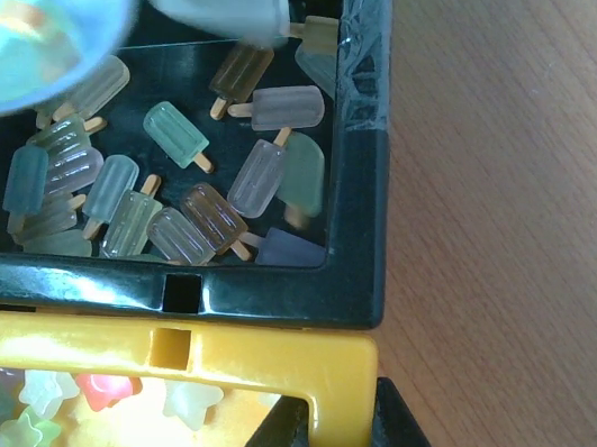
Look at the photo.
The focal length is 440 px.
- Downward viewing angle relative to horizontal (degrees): 71 deg
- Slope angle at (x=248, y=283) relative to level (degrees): 4 deg
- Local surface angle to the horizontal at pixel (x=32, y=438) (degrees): 13 deg
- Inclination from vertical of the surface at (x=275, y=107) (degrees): 84 deg
